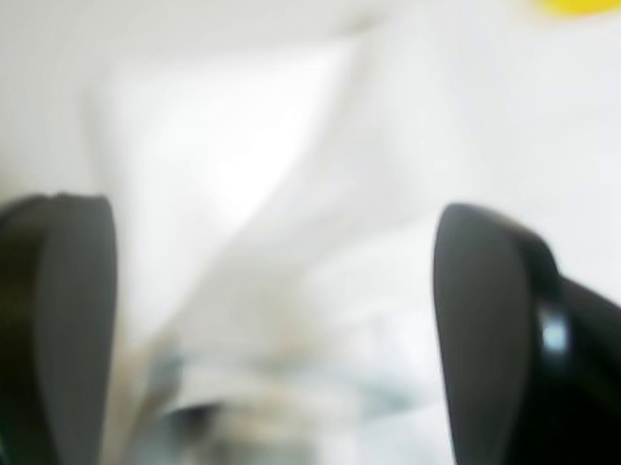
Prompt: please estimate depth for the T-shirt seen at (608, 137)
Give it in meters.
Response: Roughly 0.27 meters from the viewpoint.

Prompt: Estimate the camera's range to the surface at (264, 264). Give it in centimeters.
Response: Close to 28 centimeters.

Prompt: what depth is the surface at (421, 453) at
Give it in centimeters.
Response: About 26 centimeters from the camera.

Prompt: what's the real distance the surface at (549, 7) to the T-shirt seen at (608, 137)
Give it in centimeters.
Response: ~5 centimeters

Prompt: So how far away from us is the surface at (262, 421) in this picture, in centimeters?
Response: 27 centimeters or so.

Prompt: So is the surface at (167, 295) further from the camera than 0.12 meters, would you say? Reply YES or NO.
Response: YES.

